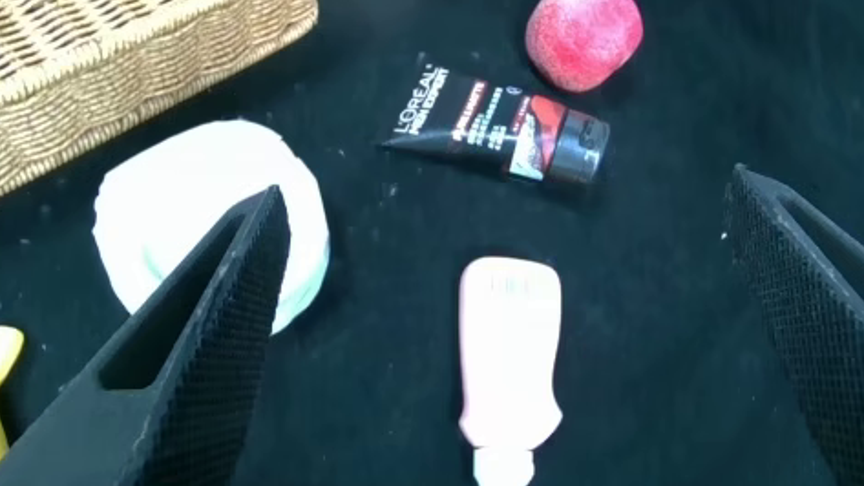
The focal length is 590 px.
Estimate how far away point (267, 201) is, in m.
0.110
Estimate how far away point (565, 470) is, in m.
0.304
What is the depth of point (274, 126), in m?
0.332
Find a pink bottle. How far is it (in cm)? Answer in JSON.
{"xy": [508, 355], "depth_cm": 29.1}
